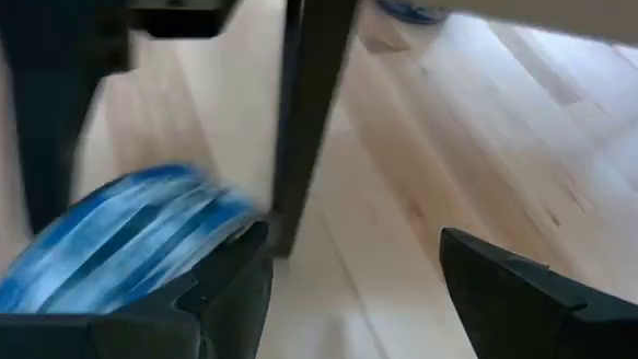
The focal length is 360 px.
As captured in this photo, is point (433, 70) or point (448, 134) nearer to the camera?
point (448, 134)

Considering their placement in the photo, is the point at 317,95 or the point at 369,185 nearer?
the point at 317,95

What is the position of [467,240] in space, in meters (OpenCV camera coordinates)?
(0.039, 0.016, 0.092)

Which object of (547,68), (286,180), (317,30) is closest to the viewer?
(317,30)

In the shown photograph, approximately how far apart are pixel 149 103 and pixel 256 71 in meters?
0.069

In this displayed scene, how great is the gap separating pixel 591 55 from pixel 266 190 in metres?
0.339

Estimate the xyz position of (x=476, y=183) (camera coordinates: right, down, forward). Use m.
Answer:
(0.099, 0.002, 0.219)

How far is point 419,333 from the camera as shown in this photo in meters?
0.165

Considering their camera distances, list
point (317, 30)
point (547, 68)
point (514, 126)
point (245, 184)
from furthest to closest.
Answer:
point (547, 68), point (514, 126), point (245, 184), point (317, 30)

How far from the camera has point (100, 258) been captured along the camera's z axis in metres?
0.079

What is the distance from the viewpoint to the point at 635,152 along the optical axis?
26.3 centimetres

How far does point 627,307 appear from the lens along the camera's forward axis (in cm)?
5.9

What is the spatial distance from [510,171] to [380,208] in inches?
3.93

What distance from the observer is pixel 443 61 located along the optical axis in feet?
0.913

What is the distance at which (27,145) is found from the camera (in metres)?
0.088

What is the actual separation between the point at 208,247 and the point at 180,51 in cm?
18.4

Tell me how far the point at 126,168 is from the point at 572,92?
1.097ft

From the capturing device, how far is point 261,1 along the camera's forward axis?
0.274m

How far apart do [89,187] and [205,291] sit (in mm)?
141

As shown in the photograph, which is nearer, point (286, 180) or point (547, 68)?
point (286, 180)

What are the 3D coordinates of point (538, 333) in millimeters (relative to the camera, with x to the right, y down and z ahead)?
(40, 28, 63)

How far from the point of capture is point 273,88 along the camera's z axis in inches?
9.04

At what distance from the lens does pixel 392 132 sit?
22.9 centimetres
